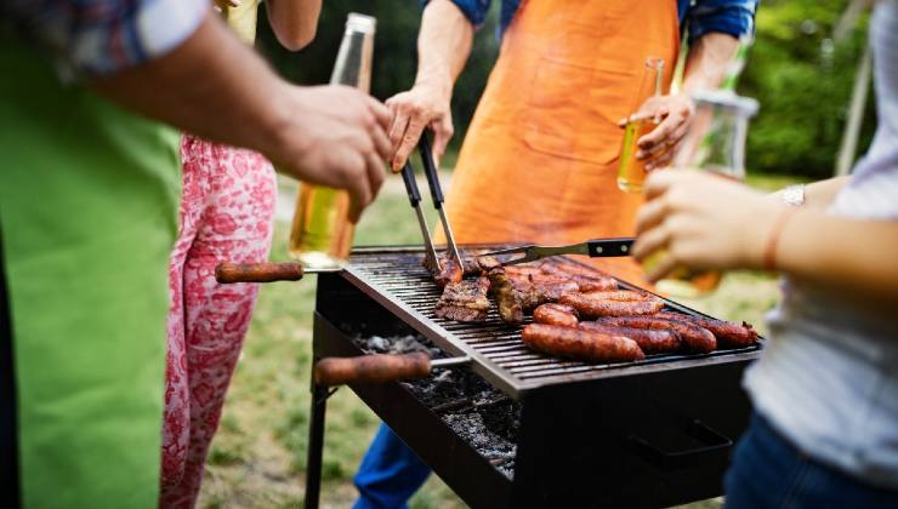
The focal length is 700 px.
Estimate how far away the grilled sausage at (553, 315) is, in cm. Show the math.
Endpoints: (532, 314), (578, 319)
True size ≈ 14.0 cm
Size in pixels = √((578 − 532)² + (319 − 314)²) = 46 px
Distance = focal length × true size ÷ size in pixels = 700 × 14.0 ÷ 46 = 213.0 cm
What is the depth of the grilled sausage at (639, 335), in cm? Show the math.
Endpoints: (578, 327), (679, 337)
True size ≈ 28.3 cm
Size in pixels = √((679 − 578)² + (337 − 327)²) = 101 px
Distance = focal length × true size ÷ size in pixels = 700 × 28.3 ÷ 101 = 196.1 cm
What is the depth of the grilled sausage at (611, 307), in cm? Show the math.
Endpoints: (560, 302), (662, 307)
True size ≈ 33.5 cm
Size in pixels = √((662 − 560)² + (307 − 302)²) = 102 px
Distance = focal length × true size ÷ size in pixels = 700 × 33.5 ÷ 102 = 229.9 cm
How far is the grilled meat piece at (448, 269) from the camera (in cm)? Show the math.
Endpoints: (422, 265), (479, 265)
True size ≈ 20.6 cm
Size in pixels = 479 − 422 = 57 px
Distance = focal length × true size ÷ size in pixels = 700 × 20.6 ÷ 57 = 253.0 cm
